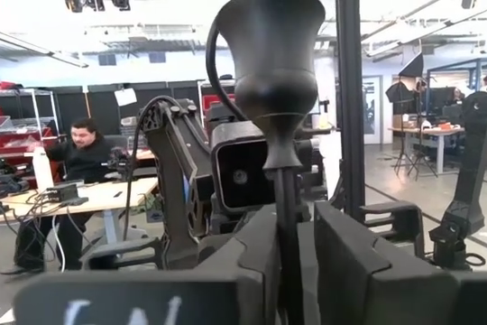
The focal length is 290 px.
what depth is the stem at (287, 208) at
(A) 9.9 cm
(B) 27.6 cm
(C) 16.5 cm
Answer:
(A)
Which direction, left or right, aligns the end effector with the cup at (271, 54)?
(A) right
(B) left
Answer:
(B)
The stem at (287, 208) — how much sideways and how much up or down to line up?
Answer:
0.5 cm left, 0.8 cm up.
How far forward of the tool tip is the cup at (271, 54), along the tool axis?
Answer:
1.0 cm.
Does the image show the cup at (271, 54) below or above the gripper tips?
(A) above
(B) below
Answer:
(A)
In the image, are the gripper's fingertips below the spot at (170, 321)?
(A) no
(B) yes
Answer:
(A)
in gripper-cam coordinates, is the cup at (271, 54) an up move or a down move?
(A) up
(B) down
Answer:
(A)
